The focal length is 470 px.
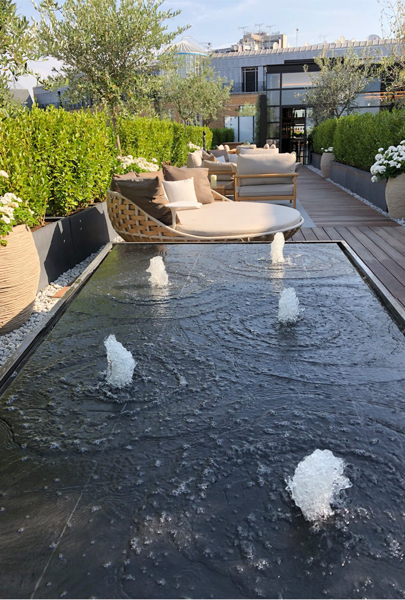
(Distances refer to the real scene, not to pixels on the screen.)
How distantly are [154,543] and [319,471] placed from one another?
40 centimetres

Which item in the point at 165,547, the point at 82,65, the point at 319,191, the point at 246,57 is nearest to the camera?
the point at 165,547

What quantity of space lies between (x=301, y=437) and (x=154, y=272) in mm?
1607

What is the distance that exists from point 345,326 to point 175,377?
0.82 meters

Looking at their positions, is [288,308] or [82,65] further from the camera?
[82,65]

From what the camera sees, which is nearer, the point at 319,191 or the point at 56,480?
the point at 56,480

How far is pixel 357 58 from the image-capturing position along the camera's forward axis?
18047 mm

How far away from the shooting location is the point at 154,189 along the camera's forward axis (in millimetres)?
4441

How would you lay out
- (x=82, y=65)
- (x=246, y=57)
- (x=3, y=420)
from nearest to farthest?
(x=3, y=420)
(x=82, y=65)
(x=246, y=57)

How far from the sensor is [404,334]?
1898mm

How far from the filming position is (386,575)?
87 cm

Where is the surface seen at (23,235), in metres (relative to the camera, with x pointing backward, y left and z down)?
(-3.56, 1.37, -0.49)

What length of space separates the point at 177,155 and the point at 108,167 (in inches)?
267

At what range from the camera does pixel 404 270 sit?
4.90m

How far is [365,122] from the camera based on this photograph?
9.96m

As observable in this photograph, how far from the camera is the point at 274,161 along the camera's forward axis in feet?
24.6

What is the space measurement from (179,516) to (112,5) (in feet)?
28.5

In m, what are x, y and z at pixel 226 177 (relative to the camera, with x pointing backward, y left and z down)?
(-8.80, -0.45, -2.32)

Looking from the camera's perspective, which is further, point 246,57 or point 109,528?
point 246,57

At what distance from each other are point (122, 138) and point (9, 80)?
16.3ft

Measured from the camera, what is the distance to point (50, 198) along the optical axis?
536 cm

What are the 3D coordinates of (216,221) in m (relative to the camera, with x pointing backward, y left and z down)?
(-4.71, -0.14, -0.80)

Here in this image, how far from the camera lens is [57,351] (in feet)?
6.04
